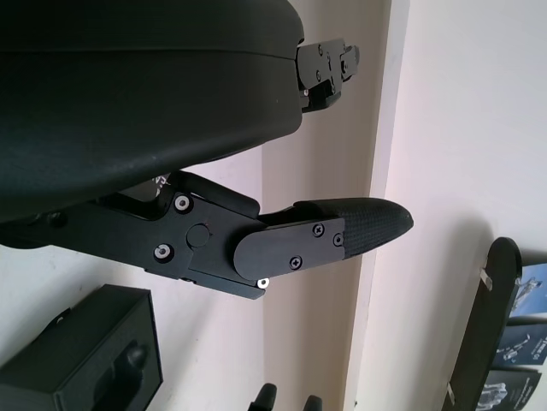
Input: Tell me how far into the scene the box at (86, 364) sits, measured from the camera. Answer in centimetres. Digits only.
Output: 16.1
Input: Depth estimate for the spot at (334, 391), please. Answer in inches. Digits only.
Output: 27.8
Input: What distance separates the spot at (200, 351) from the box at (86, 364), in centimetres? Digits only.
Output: 22.3
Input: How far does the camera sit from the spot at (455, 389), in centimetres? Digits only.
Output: 75.0
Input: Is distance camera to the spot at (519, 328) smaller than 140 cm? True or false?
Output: True
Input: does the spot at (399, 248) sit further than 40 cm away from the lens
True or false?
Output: True
